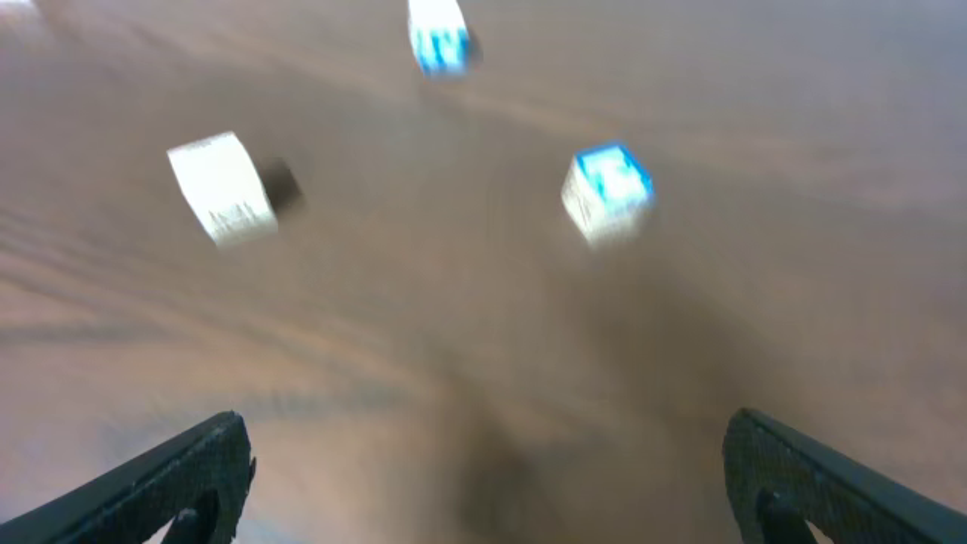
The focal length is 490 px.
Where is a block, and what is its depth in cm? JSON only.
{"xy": [609, 191], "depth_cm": 23.3}
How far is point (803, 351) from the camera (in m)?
0.231
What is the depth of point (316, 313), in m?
0.219
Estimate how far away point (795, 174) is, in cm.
29.7
